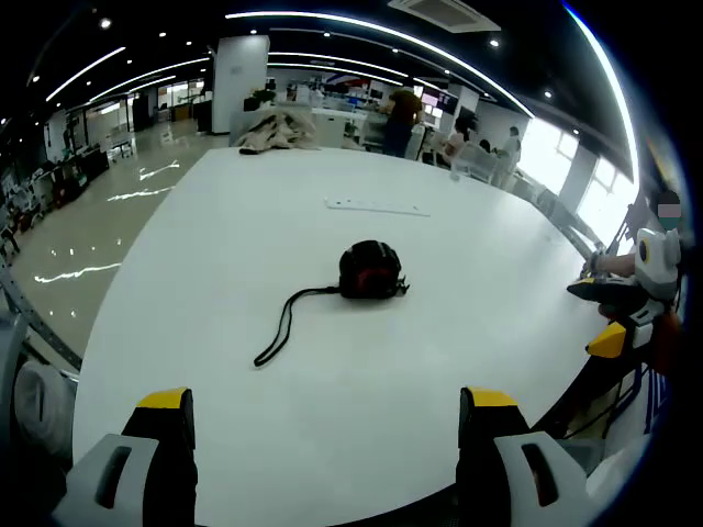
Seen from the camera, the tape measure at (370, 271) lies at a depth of 31.3 centimeters.
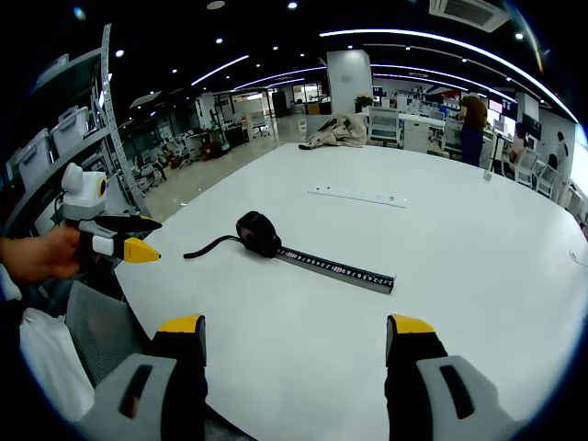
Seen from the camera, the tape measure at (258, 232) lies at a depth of 36.7 centimeters.
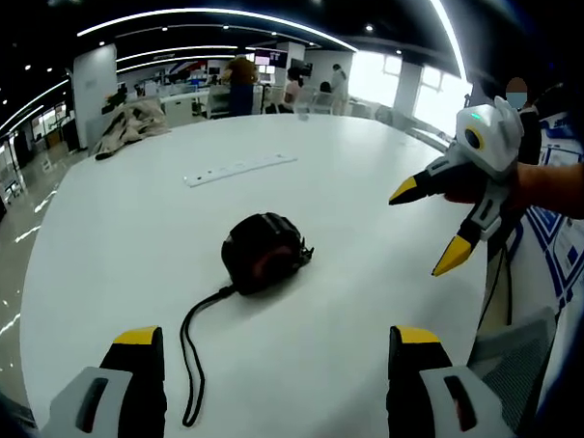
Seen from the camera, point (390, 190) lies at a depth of 49.6 centimeters.
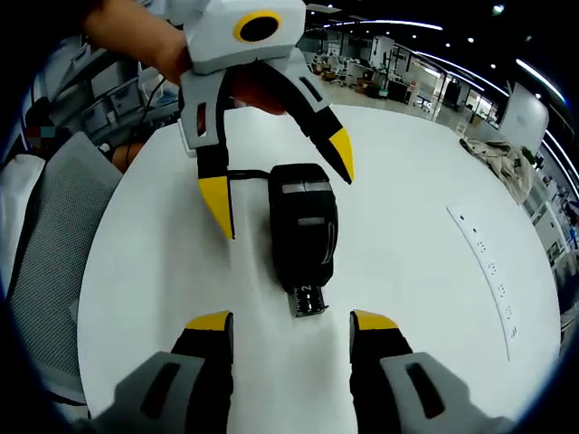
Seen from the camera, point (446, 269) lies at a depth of 17.4 centimeters.
